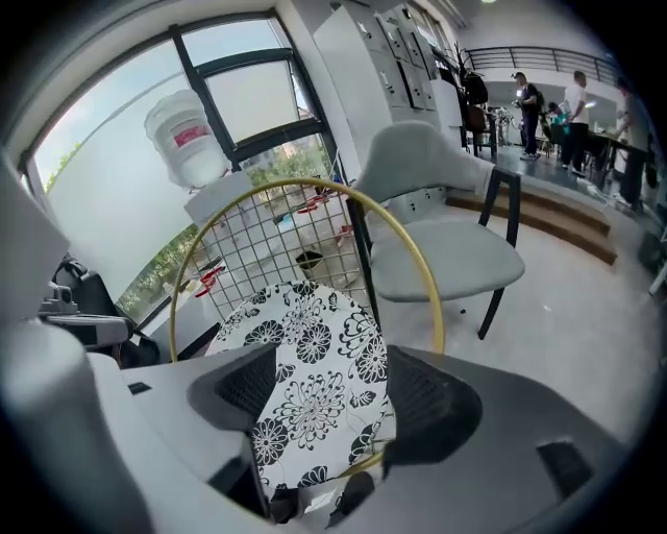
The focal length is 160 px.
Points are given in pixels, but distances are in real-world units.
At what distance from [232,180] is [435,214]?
5.290 ft

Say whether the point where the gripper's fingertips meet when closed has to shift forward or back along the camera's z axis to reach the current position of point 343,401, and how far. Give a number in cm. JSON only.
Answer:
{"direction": "forward", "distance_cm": 9.5}

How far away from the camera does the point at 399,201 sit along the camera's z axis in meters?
1.174

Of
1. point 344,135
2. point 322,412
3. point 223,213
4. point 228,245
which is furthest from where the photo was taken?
point 344,135

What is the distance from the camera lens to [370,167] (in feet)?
1.649

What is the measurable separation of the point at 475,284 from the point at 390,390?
35.8cm

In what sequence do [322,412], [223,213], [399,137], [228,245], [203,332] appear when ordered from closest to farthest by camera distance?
[322,412] < [223,213] < [399,137] < [228,245] < [203,332]

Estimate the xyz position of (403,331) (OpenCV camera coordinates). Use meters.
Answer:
(0.344, 0.292, 0.667)

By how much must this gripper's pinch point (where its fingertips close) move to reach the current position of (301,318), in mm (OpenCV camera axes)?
(-55, 57, 226)

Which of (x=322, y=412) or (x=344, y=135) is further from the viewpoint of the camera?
(x=344, y=135)

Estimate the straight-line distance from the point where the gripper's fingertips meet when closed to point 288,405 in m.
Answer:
0.238

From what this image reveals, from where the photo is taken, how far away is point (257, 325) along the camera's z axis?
1.155ft

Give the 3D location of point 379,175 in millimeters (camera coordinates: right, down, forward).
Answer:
(185, -345, 521)

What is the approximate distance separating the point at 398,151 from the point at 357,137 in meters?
0.851

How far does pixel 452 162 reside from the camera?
41.3 cm

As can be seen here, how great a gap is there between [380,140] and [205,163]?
0.730 metres

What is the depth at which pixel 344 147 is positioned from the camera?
4.008 ft

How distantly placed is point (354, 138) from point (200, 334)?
2028 millimetres

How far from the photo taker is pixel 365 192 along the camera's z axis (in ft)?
1.631

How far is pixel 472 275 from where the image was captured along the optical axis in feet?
0.983

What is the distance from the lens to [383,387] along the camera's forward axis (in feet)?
0.632

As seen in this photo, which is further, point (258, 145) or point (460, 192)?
point (460, 192)

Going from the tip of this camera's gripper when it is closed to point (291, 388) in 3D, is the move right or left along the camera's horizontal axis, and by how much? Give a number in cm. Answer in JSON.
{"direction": "left", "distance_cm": 6.6}

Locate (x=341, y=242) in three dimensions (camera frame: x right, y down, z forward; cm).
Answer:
(8.3, -19.2, 114.2)

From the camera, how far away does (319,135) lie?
1.294 meters

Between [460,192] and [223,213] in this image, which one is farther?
[460,192]

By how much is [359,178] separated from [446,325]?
28.46 inches
